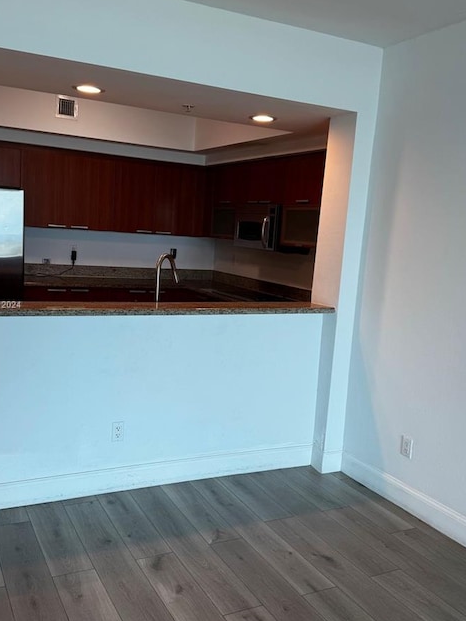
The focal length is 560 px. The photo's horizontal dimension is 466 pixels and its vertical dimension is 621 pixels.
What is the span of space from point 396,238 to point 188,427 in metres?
1.57

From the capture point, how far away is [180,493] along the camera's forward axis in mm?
3059

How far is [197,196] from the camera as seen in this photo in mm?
5901

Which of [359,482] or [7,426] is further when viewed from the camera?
[359,482]

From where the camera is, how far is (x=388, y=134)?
3150mm

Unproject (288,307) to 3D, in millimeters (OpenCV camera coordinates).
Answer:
(331, -18, 3362)

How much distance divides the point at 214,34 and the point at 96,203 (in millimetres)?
3004

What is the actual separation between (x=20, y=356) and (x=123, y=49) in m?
1.51

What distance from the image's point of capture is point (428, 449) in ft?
9.64

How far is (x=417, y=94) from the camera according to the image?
2959 millimetres

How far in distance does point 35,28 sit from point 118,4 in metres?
0.39

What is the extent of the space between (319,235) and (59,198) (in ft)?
9.29

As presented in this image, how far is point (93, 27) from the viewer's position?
7.89 feet

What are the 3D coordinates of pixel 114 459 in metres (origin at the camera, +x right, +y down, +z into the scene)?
(-0.64, 0.81, 3.00)

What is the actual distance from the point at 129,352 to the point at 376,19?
2056 millimetres

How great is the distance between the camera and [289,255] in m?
5.25

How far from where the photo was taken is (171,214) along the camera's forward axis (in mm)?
5790

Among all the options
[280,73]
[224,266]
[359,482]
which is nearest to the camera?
[280,73]

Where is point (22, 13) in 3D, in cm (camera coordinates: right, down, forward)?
(-87, -123, 227)

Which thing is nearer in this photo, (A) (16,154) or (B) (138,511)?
(B) (138,511)

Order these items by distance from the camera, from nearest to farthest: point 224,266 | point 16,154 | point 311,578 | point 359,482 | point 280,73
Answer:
point 311,578 < point 280,73 < point 359,482 < point 16,154 < point 224,266

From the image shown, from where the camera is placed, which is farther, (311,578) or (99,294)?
(99,294)

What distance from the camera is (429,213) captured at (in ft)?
9.53
